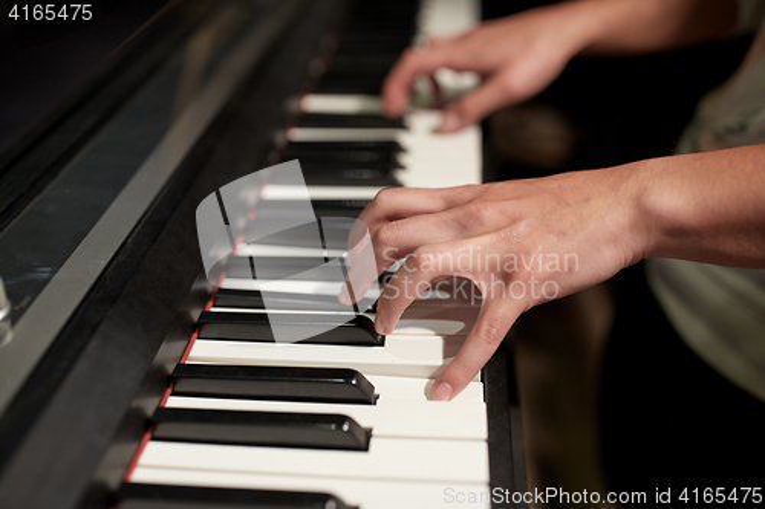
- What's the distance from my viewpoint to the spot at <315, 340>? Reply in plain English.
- 395 millimetres.
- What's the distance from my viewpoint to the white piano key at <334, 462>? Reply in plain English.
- 340 millimetres.
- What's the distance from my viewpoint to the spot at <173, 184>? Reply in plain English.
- 440 millimetres.
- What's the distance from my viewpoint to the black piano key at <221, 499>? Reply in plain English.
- 322 millimetres.
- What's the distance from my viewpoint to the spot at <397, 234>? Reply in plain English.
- 392 millimetres.
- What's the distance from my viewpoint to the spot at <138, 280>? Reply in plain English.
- 375 millimetres.
